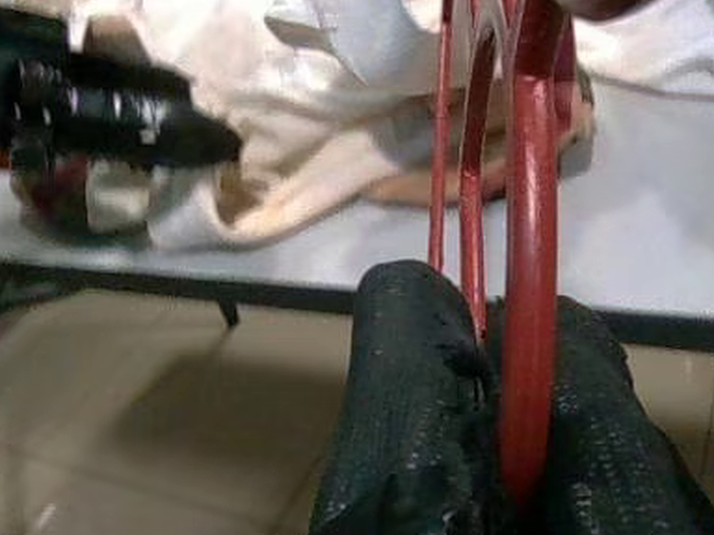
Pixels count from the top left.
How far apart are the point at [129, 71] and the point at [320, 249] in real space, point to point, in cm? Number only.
11.5
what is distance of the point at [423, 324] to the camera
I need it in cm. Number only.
7.3
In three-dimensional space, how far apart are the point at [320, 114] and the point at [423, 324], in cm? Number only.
28.1
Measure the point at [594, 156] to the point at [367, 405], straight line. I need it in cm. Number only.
26.1
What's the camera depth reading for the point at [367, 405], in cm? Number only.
6.4
